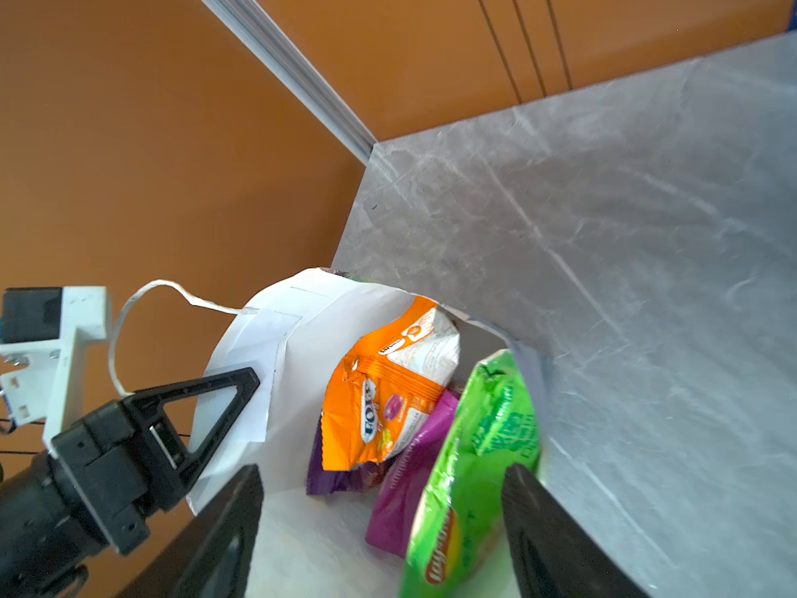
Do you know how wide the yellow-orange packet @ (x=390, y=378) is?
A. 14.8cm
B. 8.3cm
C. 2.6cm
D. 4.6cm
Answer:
B. 8.3cm
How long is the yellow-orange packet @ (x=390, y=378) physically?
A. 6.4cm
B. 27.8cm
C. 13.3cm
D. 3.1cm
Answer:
C. 13.3cm
